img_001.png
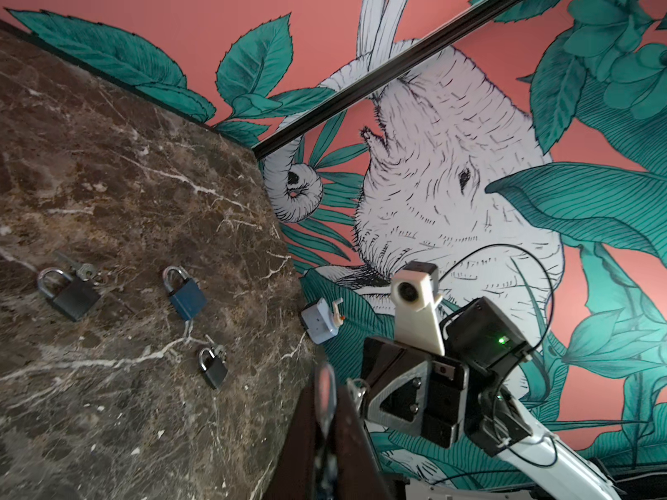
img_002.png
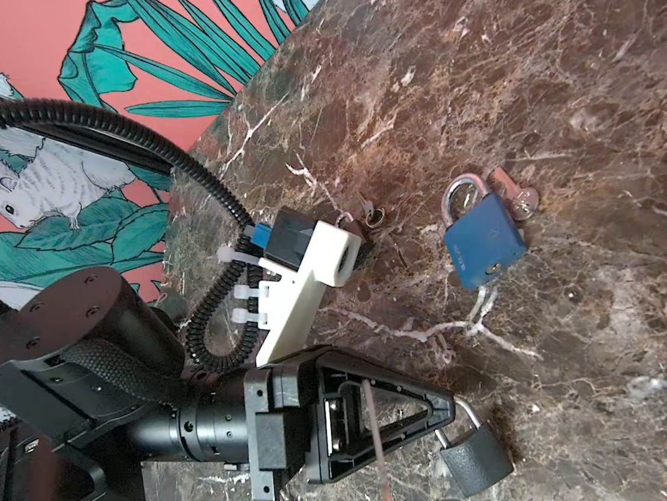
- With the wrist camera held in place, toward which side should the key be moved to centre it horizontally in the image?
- Left.
